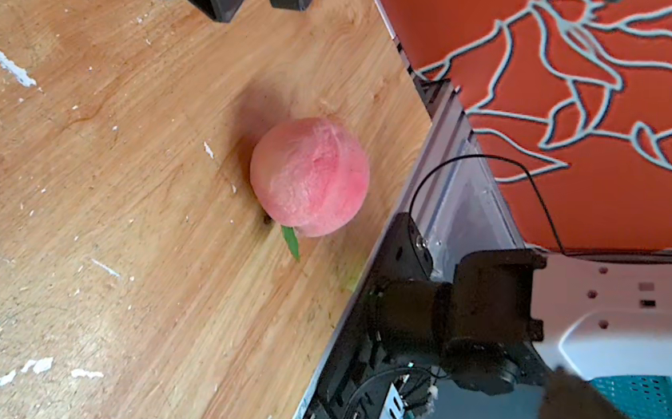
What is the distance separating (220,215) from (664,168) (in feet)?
1.77

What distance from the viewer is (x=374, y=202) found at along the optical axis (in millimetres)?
532

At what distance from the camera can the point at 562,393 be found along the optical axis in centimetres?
9.8

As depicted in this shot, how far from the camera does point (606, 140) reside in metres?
0.68

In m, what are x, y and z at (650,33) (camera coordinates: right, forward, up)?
(0.308, 0.580, 0.171)

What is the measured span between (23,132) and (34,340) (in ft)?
0.33

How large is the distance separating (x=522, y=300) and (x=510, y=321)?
0.02 meters

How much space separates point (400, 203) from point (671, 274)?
22.6 cm

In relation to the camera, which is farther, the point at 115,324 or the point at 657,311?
the point at 657,311

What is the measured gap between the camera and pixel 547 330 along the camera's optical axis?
0.43 metres

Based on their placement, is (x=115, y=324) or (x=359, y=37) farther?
(x=359, y=37)

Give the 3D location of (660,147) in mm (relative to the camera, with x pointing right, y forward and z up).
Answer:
(348, 662, 73)

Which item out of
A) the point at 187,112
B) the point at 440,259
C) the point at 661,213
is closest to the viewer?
the point at 187,112

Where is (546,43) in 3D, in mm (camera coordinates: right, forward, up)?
(228, 624, 178)

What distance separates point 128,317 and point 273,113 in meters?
0.19

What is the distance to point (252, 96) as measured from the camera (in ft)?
1.33

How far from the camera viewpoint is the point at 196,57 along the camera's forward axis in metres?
0.36

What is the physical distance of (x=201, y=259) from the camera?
356 millimetres

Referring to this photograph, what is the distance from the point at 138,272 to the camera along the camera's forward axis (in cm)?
31.6

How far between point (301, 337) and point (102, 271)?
0.588ft

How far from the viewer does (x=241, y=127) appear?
0.39 metres

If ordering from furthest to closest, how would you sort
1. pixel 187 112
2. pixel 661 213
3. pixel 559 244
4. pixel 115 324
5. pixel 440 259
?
pixel 559 244
pixel 661 213
pixel 440 259
pixel 187 112
pixel 115 324

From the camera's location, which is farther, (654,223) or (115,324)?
(654,223)
